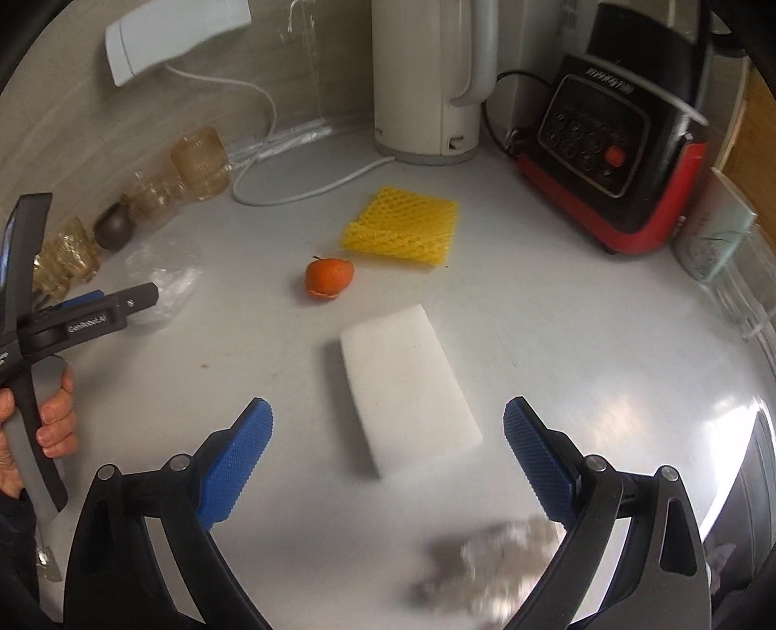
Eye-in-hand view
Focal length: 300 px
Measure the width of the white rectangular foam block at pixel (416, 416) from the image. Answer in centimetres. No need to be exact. 6
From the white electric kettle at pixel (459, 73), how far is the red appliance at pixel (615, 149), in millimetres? 176
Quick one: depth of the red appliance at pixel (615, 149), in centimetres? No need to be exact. 18
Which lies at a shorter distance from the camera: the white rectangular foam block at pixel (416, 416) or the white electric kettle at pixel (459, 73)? white rectangular foam block
